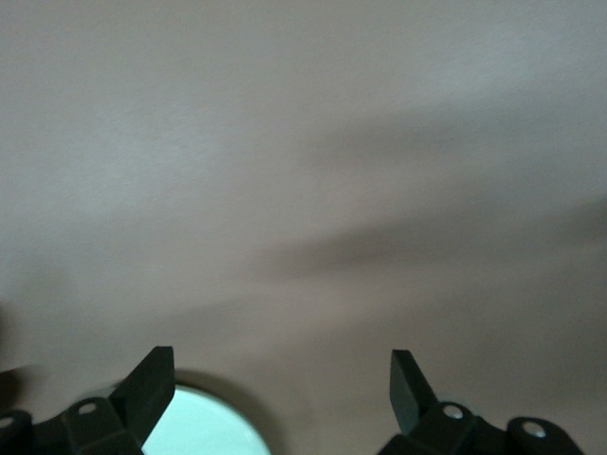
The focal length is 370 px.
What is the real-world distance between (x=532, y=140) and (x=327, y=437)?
0.305 metres

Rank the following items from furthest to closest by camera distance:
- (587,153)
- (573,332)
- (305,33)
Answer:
(573,332)
(587,153)
(305,33)

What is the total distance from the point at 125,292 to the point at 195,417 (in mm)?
127

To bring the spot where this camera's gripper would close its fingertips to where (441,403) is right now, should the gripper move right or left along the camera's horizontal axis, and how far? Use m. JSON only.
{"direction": "right", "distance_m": 0.051}

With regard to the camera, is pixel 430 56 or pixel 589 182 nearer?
pixel 430 56

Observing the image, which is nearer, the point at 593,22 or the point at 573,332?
the point at 593,22

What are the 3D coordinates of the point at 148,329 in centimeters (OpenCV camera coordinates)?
(-13.3, 8.3, 30.8)

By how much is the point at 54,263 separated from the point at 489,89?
14.36 inches

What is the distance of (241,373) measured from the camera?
1.044 ft

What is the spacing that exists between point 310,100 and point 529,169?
6.97 inches

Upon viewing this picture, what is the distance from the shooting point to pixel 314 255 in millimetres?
296

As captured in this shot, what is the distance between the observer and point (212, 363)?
1.037 ft

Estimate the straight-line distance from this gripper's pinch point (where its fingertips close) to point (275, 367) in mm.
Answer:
164

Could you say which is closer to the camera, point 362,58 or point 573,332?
point 362,58

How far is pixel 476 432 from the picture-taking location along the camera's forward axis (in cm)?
9.9

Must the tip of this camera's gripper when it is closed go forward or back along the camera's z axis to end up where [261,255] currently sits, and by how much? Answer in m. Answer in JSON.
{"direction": "forward", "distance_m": 0.131}

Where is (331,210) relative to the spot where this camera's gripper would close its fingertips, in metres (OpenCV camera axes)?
(0.030, -0.078, 0.124)

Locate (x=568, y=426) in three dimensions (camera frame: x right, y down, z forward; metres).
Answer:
(0.240, 0.178, 0.334)

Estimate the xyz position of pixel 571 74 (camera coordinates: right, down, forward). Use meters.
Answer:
(0.195, -0.116, 0.268)

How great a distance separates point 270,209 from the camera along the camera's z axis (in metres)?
0.287

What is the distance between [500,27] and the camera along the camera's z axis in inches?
10.24

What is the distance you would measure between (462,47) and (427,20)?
0.105ft

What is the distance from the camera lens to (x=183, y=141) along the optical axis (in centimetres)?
27.5

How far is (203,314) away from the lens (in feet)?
1.003

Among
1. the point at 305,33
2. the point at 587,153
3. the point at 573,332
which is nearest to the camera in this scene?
the point at 305,33

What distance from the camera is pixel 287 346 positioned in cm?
31.3

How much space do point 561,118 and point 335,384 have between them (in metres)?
0.280
